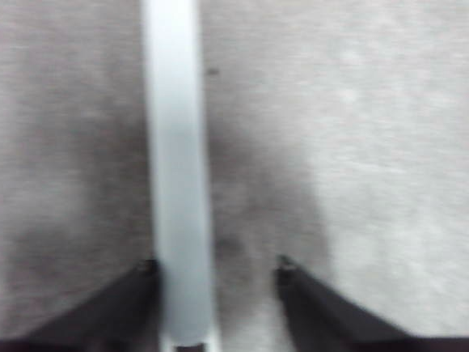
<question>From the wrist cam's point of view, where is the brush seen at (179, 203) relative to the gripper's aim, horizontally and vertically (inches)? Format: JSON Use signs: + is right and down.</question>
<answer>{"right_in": -0.5, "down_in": -1.0}</answer>
